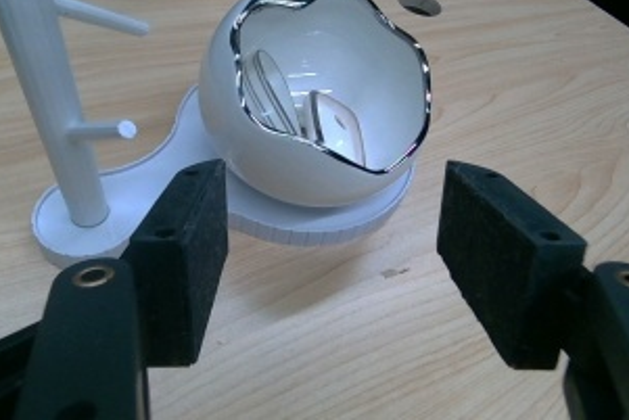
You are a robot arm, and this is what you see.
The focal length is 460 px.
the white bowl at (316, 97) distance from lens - 29.9 centimeters
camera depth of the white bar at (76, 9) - 17.5 centimeters
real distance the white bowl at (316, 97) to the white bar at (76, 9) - 16.0 centimeters
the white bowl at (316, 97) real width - 12.0 centimeters
